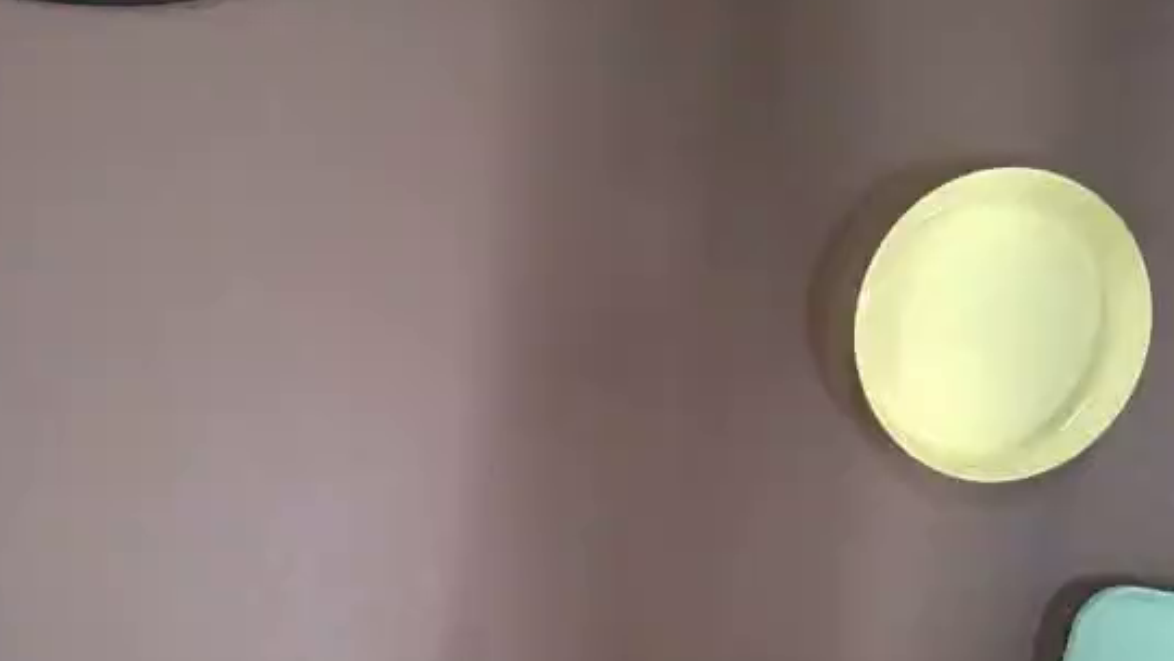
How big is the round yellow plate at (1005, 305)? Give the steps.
Actual size: about 18.5 cm
Edges: (1003, 168), (1003, 479)
Apparent size = 479 - 168 = 311 px
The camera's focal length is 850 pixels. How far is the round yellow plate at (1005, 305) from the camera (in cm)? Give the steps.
Distance from the camera = focal length * actual size / apparent size = 850 * 18.5 / 311 = 50.6 cm
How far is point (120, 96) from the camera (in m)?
0.47
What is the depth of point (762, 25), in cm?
48.5
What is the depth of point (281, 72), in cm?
47.0
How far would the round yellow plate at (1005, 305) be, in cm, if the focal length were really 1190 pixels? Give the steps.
Distance from the camera = focal length * actual size / apparent size = 1190 * 18.5 / 311 = 70.8 cm
